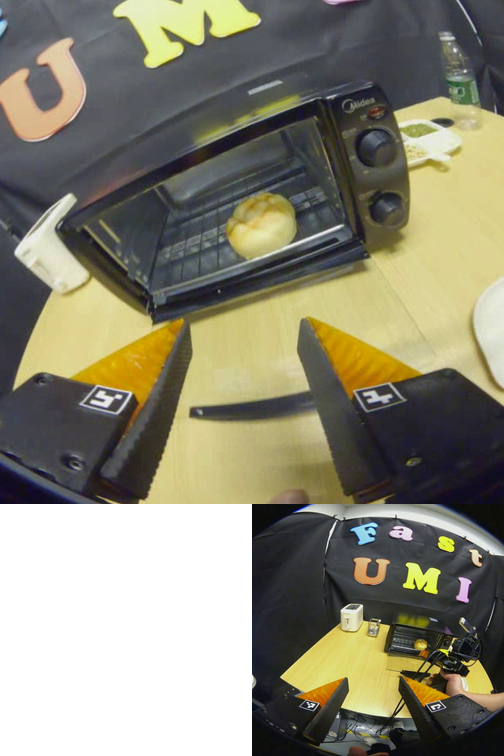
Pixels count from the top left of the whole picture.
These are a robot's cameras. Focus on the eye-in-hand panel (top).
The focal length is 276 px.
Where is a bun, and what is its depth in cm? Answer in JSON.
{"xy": [261, 224], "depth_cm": 32.8}
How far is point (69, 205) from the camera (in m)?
0.56
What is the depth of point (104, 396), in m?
0.06
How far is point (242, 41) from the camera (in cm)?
61.5
